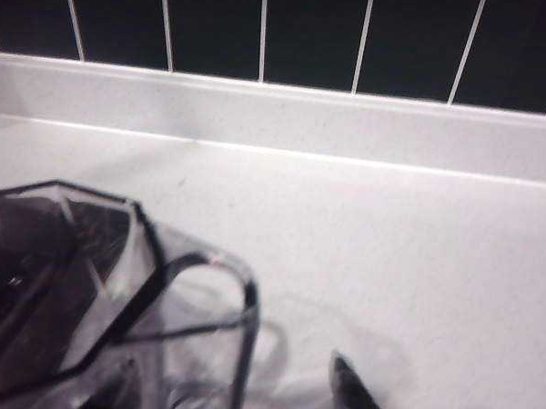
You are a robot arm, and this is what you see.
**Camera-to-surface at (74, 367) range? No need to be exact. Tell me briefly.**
Roughly 0.19 meters.

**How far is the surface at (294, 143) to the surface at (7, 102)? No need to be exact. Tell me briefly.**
That's roughly 0.26 meters.

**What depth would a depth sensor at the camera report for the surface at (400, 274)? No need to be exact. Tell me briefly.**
Estimated at 0.26 meters.

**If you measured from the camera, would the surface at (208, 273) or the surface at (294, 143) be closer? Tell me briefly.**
Pretty sure it's the surface at (208, 273).

